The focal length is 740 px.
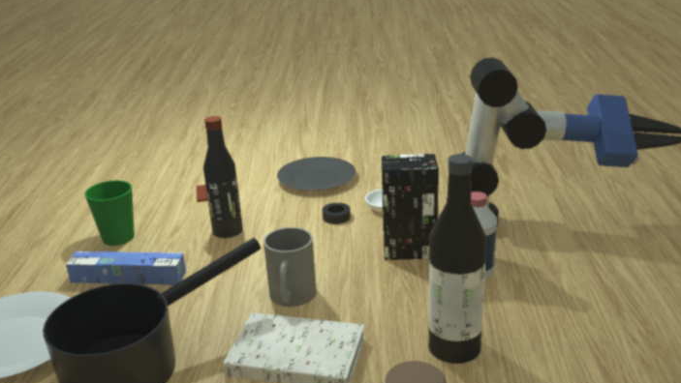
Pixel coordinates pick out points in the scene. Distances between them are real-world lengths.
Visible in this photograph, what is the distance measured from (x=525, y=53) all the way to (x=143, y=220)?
1.438 metres

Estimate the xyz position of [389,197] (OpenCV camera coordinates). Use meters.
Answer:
(0.083, 0.011, 1.242)

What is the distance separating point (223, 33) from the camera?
2831mm

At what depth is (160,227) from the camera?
144.5cm

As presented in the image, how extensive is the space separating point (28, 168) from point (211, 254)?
26.26 inches

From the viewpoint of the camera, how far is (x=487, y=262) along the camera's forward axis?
1220mm

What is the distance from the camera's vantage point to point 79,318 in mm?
1083

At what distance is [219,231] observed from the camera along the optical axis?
4.565ft

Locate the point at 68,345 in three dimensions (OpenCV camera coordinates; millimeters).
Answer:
(-400, 227, 1071)

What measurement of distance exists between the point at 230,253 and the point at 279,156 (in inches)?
25.47

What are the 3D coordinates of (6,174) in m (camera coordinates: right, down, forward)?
(-0.786, -0.040, 1.716)

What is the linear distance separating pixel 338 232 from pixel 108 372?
21.79 inches

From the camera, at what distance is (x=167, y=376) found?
1.031m

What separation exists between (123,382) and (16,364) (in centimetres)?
21.5

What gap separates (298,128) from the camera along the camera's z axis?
6.213 ft

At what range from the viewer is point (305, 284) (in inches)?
46.30

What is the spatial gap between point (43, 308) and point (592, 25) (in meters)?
2.165

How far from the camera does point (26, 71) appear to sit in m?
2.497
